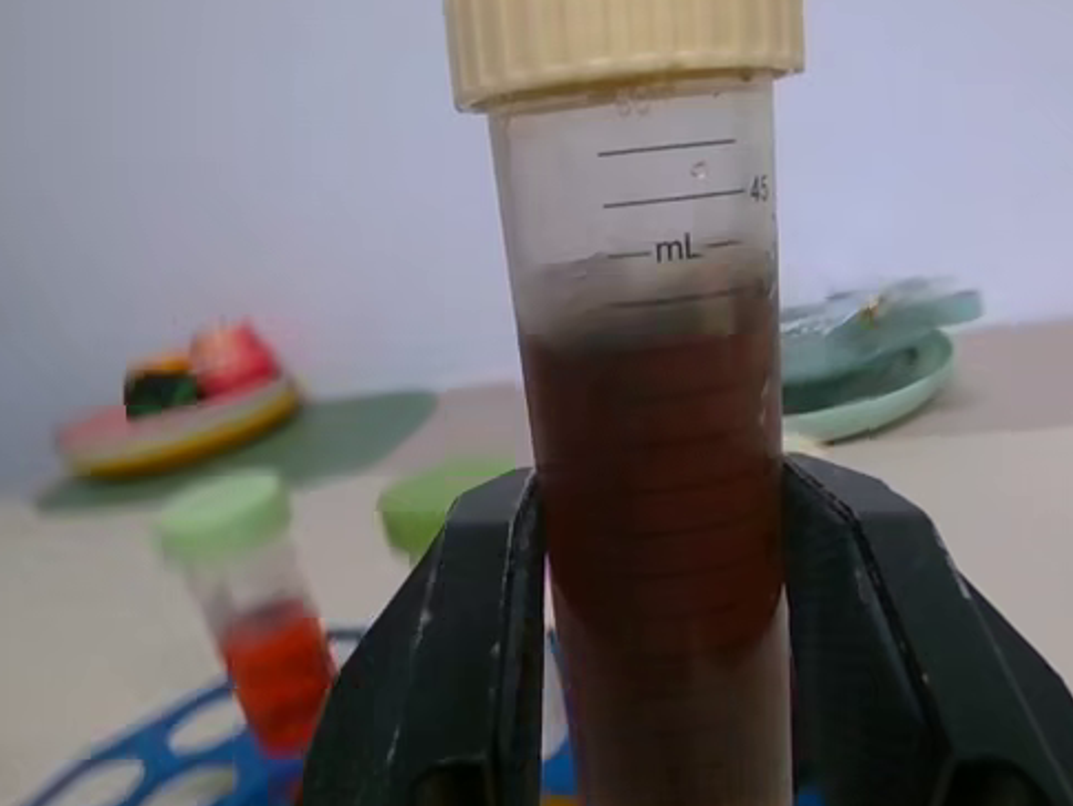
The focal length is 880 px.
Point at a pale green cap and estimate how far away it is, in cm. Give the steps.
Pixel: (228, 517)
Endpoints: (157, 540), (288, 497)
Apparent size = √((288 - 157)² + (540 - 497)²) = 138 px
True size ≈ 3.5 cm
Depth = focal length · true size / apparent size = 880 · 3.5 / 138 = 22.3 cm
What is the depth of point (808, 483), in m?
0.090
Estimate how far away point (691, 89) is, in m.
0.078
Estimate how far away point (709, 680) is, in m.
0.093
